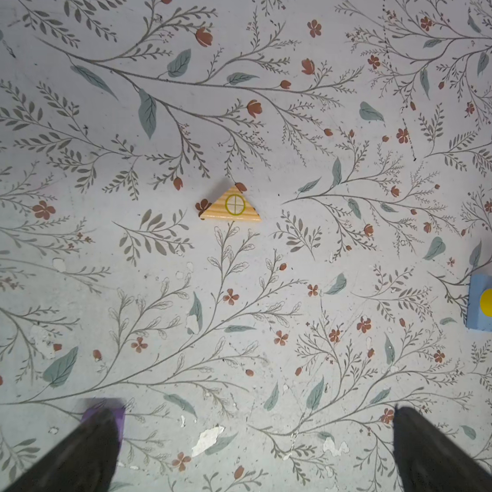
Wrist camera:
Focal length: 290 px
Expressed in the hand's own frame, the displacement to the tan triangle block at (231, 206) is 2.2 cm left, 0.8 cm up and 19.2 cm forward.
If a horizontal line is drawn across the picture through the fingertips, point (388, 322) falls above it.
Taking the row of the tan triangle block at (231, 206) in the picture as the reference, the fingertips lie below it.
